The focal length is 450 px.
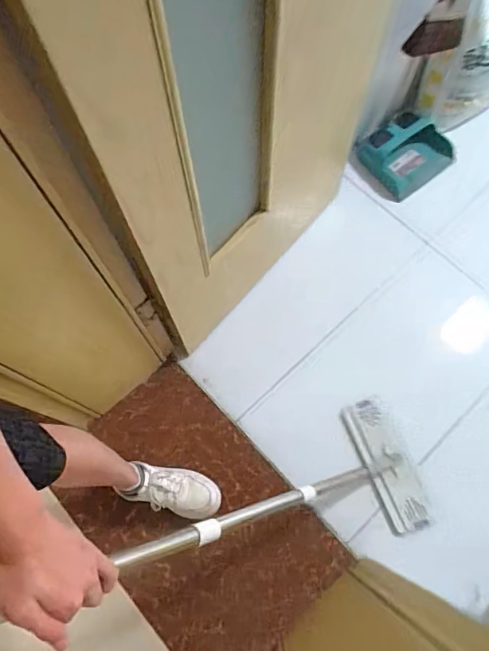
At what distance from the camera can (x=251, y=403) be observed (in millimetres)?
1345

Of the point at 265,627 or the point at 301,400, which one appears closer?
the point at 265,627

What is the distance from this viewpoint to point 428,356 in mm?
1202

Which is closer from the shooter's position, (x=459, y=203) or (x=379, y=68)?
(x=379, y=68)

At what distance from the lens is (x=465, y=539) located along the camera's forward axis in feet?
3.419

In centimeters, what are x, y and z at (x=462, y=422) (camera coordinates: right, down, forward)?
(53.5, 24.0, 110.9)

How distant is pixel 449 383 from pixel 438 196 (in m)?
0.528

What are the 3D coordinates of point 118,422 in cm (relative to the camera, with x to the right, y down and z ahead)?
(-32.5, 25.1, 116.1)

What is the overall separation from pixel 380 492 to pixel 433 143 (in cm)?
97.4

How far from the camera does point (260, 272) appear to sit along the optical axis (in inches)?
48.35

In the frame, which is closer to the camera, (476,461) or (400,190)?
(476,461)

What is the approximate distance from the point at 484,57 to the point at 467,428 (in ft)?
2.928

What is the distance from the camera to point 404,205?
4.165ft

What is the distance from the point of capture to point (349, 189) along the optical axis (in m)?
1.325

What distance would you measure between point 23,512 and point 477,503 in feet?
3.345

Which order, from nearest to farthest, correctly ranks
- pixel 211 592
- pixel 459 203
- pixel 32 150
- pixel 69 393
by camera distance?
pixel 32 150
pixel 69 393
pixel 211 592
pixel 459 203

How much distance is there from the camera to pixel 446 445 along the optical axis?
1111mm

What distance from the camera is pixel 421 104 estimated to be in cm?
125.9

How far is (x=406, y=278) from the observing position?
124.4 cm

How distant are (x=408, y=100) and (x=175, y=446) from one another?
44.66 inches

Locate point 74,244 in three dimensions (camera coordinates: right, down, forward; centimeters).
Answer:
(-23.9, -11.4, 63.4)

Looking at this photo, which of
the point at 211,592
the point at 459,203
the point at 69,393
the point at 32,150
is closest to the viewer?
the point at 32,150

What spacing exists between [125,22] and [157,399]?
86.5cm
